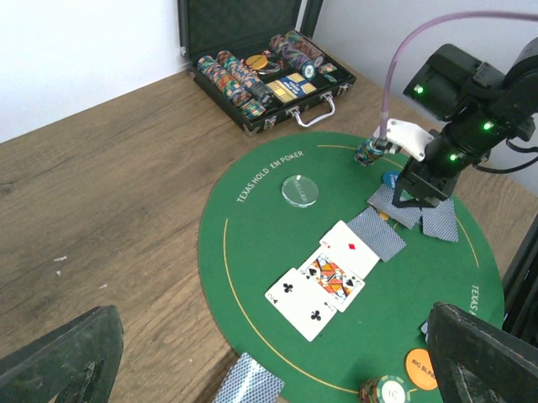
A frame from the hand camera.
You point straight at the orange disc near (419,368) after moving 7.5 inches right and 11.9 inches down.
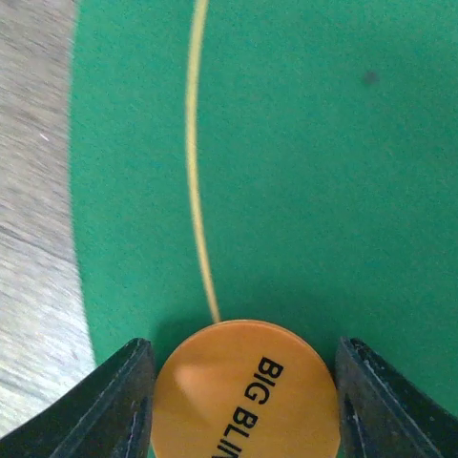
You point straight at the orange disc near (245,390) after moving 0.0 inches left and 0.1 inches down.
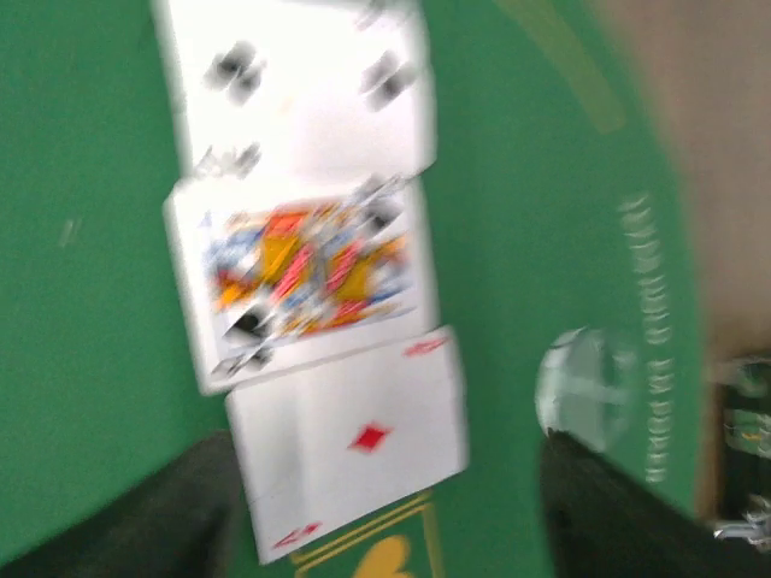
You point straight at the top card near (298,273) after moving 1.2 inches left and 0.4 inches up.
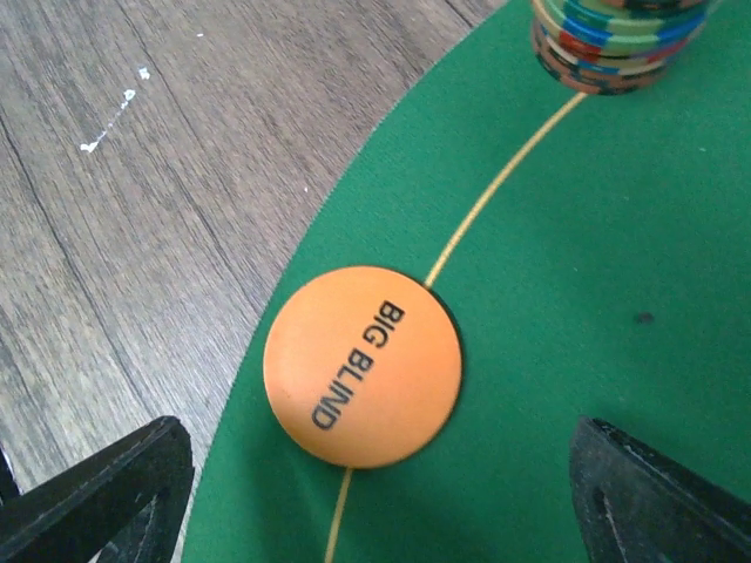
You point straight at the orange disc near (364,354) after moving 0.2 inches left and 0.3 inches up.
